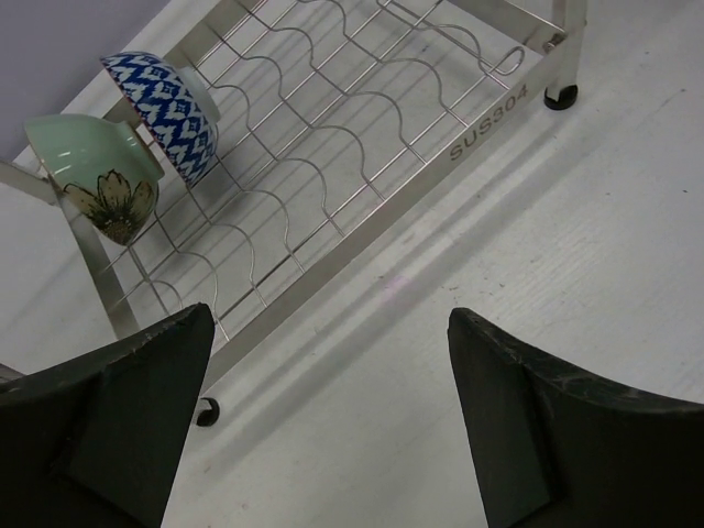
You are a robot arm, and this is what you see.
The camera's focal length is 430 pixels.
(1) distance from camera to point column 122, row 59?
Solution: 30.5 centimetres
(2) distance from camera to point column 65, row 76?
Solution: 56.4 centimetres
(3) distance from camera to point column 206, row 99?
Solution: 34.7 centimetres
(4) distance from camera to point column 114, row 250?
Solution: 45.8 centimetres
(5) distance from camera to point column 318, row 410?
Solution: 32.6 centimetres
